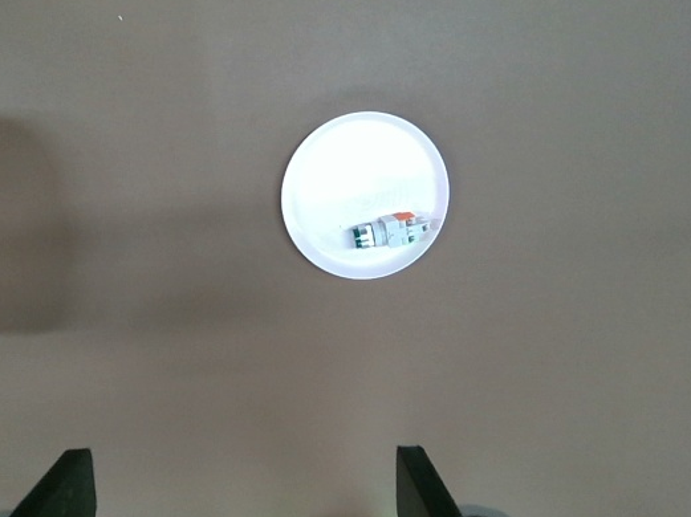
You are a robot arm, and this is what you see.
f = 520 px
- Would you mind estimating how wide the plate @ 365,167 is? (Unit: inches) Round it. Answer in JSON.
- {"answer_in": 7}
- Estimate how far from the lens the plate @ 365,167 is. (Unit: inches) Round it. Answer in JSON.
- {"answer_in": 22}
